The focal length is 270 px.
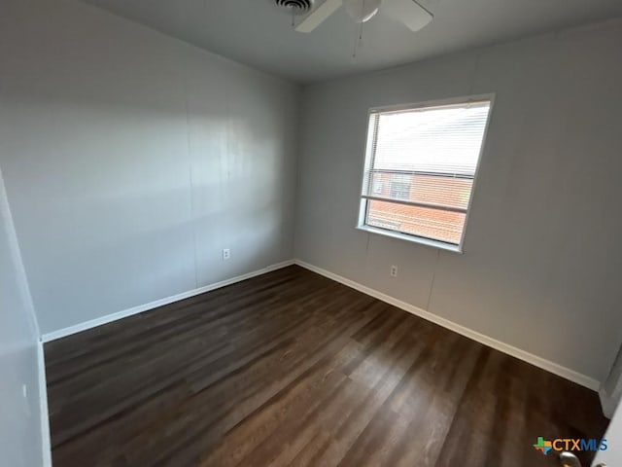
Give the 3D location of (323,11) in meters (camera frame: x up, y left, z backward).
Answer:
(1.19, -0.06, -1.42)

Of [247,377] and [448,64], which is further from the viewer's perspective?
[448,64]

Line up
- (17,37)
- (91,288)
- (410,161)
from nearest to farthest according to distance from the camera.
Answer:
(17,37)
(91,288)
(410,161)

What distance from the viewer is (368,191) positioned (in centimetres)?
312

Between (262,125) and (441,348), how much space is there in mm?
3003

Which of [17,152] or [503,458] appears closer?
[503,458]

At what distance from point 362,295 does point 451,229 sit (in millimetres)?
1240

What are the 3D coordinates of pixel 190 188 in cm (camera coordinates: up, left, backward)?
(46, 123, -271)

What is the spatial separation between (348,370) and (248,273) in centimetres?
193

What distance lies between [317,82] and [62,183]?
110 inches

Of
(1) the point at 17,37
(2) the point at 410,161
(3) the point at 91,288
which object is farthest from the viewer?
(2) the point at 410,161

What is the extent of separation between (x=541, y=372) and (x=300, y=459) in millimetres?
2016

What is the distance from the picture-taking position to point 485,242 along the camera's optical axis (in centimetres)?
232

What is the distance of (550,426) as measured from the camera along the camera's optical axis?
5.38ft

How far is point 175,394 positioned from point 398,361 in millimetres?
1640

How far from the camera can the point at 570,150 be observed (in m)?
1.89

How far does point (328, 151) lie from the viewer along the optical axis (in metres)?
3.35

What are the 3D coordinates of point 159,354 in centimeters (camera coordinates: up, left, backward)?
(-94, 117, -207)

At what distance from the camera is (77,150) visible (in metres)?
2.03

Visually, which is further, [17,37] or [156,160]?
[156,160]

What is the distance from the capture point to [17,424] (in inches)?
36.1

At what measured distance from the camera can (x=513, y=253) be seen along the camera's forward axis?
7.19ft

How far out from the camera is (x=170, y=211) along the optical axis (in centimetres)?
262
